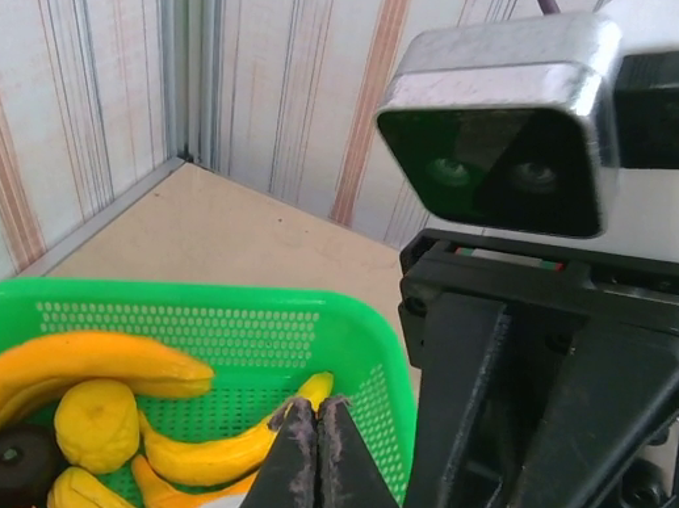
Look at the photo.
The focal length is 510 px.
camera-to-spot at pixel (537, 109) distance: 86 mm
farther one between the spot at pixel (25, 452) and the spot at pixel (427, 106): The spot at pixel (25, 452)
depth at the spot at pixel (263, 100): 695 mm
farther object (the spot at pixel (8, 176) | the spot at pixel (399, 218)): The spot at pixel (399, 218)
